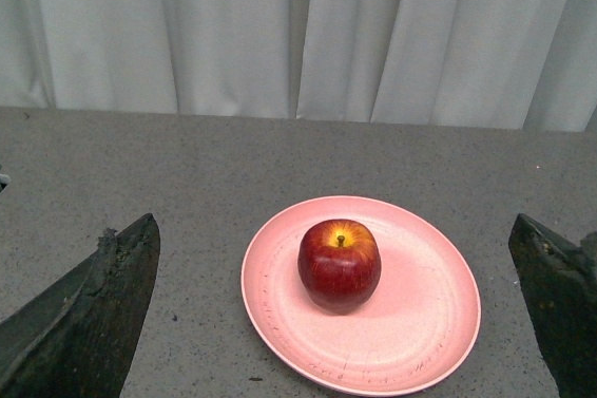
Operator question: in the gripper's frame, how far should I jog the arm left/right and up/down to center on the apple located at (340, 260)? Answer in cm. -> 3.2 centimeters to the right and 19.8 centimeters down
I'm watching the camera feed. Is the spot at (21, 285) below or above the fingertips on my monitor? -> below
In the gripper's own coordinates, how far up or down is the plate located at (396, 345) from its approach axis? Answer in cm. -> 27.1 centimeters down
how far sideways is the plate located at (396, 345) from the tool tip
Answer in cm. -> 8.3 centimeters to the right
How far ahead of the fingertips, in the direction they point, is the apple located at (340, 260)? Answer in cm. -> about 19.0 centimeters
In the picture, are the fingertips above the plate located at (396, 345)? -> yes
